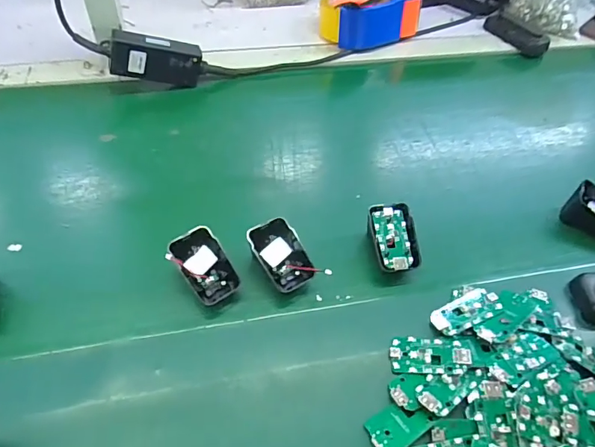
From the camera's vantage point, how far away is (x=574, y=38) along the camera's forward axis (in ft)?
2.575

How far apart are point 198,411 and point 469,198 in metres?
0.389

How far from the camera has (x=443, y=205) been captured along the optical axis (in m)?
0.561

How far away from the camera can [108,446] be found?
0.326 metres

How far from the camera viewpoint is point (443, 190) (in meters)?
0.557

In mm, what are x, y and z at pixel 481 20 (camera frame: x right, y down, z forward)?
(321, -354, 795)

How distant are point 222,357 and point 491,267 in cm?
34.6

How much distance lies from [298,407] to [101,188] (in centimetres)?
33.5

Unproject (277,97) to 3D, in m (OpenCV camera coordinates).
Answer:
(-0.033, -0.208, 0.741)

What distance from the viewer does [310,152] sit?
569 mm

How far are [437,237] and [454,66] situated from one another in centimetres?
38.1

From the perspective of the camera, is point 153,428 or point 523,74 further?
point 523,74

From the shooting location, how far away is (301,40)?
2.457ft

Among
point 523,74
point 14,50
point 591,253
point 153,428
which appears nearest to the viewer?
point 153,428

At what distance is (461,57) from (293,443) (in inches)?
27.25

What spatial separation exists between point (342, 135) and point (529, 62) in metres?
0.344

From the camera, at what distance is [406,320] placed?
416 millimetres

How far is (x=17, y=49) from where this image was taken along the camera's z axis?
0.674 m

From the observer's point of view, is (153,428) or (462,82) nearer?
(153,428)

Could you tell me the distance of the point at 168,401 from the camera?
0.353 metres

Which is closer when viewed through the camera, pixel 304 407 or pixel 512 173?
pixel 304 407

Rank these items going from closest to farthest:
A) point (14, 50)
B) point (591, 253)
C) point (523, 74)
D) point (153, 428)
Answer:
point (153, 428) → point (591, 253) → point (14, 50) → point (523, 74)

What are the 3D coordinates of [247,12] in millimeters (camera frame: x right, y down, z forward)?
(-89, -375, 800)
